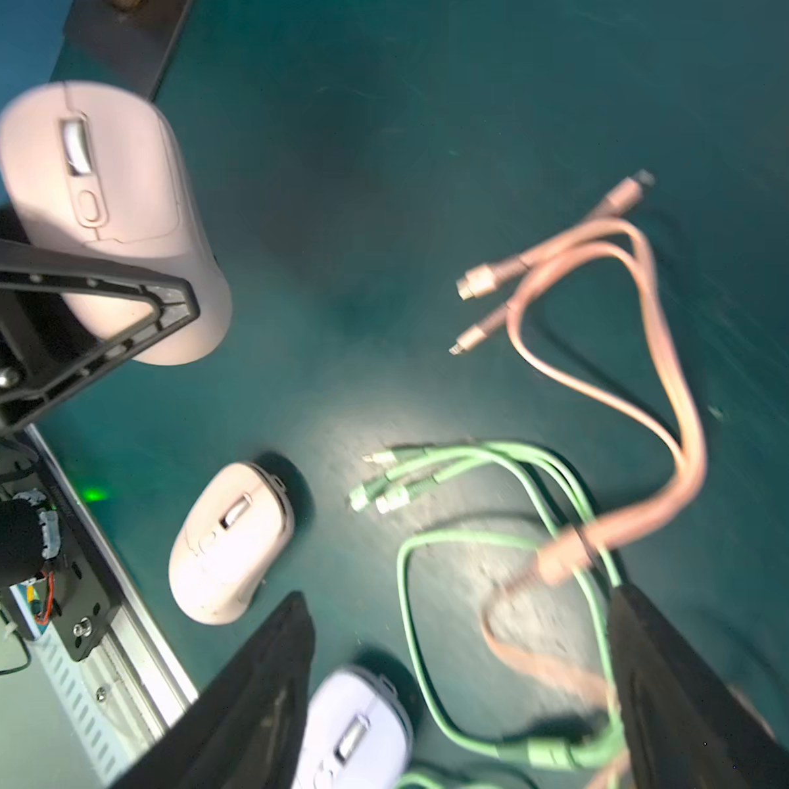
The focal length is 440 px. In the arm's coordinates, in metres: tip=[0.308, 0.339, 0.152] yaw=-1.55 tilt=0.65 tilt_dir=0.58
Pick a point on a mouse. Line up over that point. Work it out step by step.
Mouse: pixel (111, 206)
Where the gripper would land: (554, 498)
Error right in the image ~ -0.132 m
Error up in the image ~ 0.107 m
Image right, in the arm's axes = (cos(yaw), sin(yaw)) = (cos(-1.55), sin(-1.55)) = (0.021, -1.000)
Image up, in the arm's axes = (-sin(yaw), cos(yaw)) = (1.000, 0.021)
Move = error right * image right + error up * image up = -0.132 * (0.021, -1.000) + 0.107 * (1.000, 0.021) = (0.104, 0.134) m
Goal = tip + move = (0.308, 0.339) + (0.104, 0.134) = (0.412, 0.473) m
Distance to move = sqrt(0.104**2 + 0.134**2) = 0.170 m
Lined up to begin with (within 0.02 m)? 0.170 >= 0.02, so no
